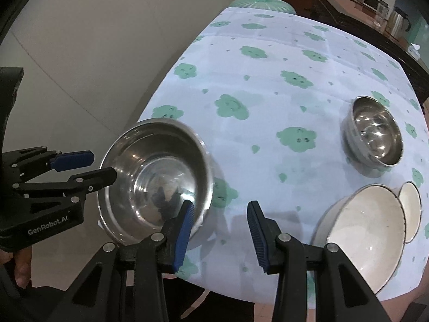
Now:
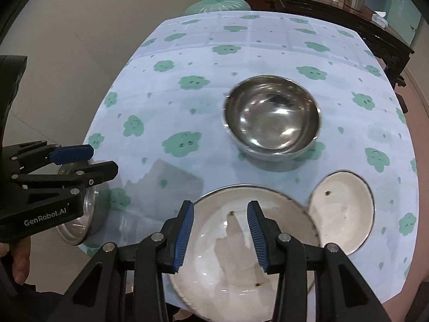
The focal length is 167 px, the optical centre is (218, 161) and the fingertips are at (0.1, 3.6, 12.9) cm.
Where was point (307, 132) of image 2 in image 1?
[396, 152]
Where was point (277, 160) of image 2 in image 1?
[373, 168]
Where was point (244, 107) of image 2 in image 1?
[357, 120]
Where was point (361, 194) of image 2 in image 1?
[413, 201]
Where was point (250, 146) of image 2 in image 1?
[367, 154]
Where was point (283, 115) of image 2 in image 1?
[379, 134]
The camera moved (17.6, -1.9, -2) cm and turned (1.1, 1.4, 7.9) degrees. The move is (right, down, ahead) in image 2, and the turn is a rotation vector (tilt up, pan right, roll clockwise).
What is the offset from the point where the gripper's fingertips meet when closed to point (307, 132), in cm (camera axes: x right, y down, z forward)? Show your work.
In image 1: (396, 152)
Lens distortion: too large to triangulate
Depth ≈ 18.3 cm
Right of the camera ≈ 10.9 cm
Down from the camera ≈ -3.6 cm
From the fingertips = (right, down, depth) − fingertips = (10.9, -3.6, 18.3) − (0.1, 3.6, 12.9) = (10.8, -7.2, 5.4) cm
Between the fingers? no
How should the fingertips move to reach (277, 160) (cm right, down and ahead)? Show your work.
In image 1: (373, 168)
Lens distortion: too large to triangulate
Depth ≈ 18.3 cm
Right of the camera ≈ 6.7 cm
Down from the camera ≈ -0.2 cm
From the fingertips = (right, down, depth) − fingertips = (6.7, -0.2, 18.3) − (0.1, 3.6, 12.9) = (6.6, -3.8, 5.4) cm
Between the fingers? no
